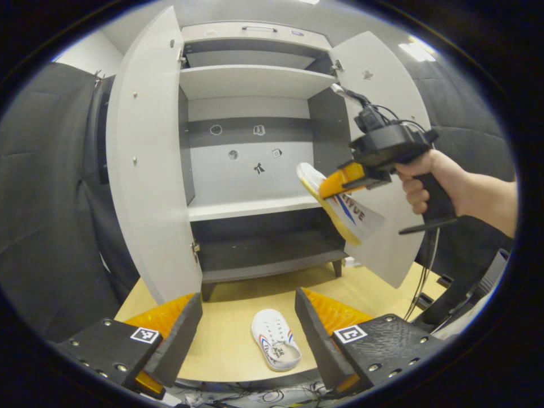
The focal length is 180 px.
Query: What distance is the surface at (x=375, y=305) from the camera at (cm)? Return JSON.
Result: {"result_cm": 39.4}
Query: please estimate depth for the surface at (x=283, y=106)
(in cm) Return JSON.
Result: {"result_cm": 57.8}
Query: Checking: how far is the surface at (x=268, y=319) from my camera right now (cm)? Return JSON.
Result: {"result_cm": 35.2}
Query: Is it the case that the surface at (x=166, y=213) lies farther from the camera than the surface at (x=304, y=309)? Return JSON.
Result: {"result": true}
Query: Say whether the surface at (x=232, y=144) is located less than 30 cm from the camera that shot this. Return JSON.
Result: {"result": false}
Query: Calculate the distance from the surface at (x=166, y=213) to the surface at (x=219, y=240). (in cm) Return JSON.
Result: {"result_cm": 41.0}
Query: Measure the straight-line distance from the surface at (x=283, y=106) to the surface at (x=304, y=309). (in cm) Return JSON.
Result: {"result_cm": 67.9}
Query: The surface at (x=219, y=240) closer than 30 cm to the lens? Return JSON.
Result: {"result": false}
